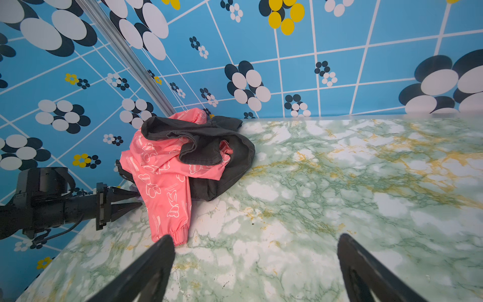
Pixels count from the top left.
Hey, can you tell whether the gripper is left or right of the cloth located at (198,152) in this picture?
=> right
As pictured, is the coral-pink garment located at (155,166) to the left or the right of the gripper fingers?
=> left
